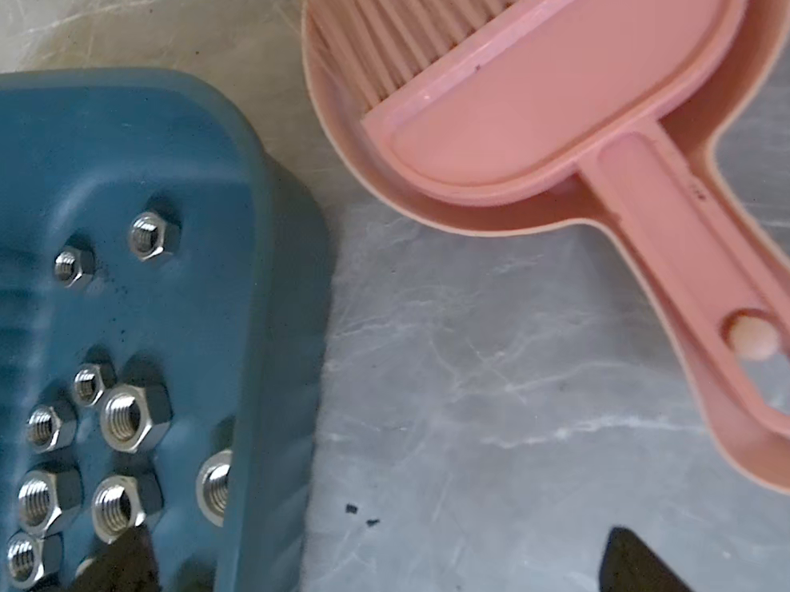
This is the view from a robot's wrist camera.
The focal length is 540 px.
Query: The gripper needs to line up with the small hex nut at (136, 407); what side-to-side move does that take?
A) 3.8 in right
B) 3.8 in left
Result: B)
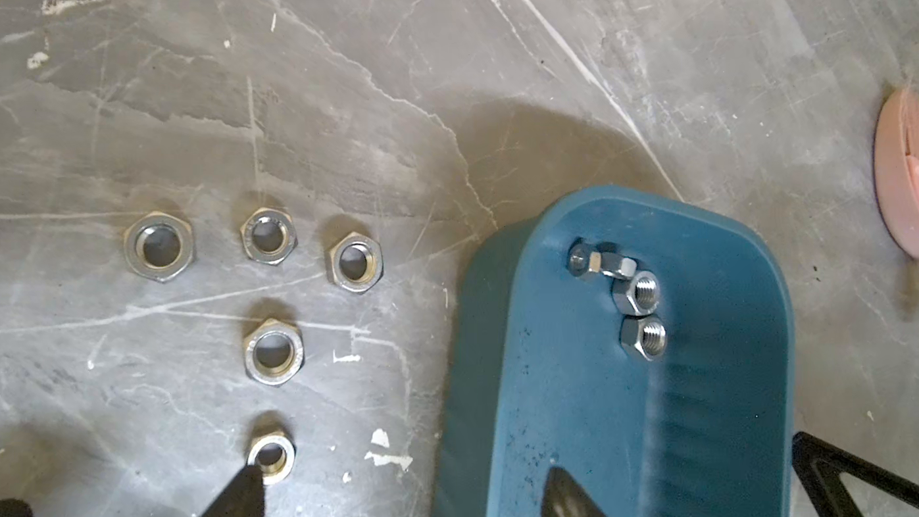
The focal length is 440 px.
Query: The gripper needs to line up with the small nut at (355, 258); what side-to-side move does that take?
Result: 0.7 in left
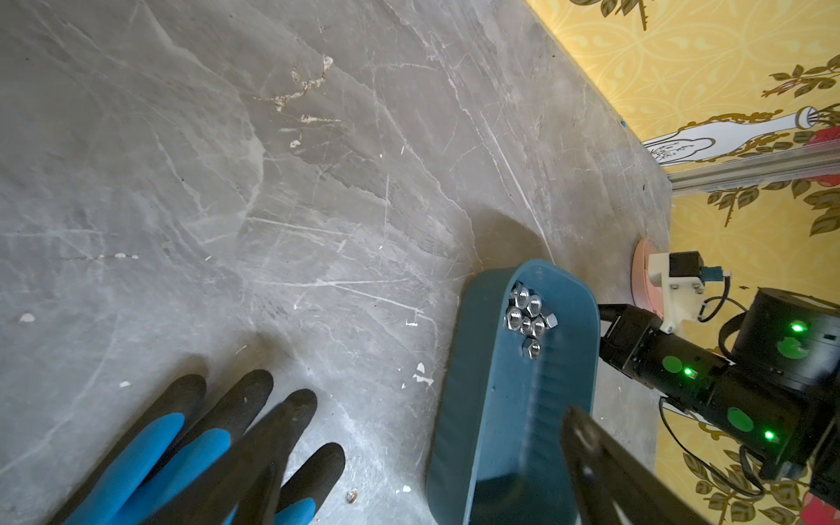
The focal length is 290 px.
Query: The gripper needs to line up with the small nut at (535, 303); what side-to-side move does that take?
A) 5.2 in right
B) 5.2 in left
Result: A)
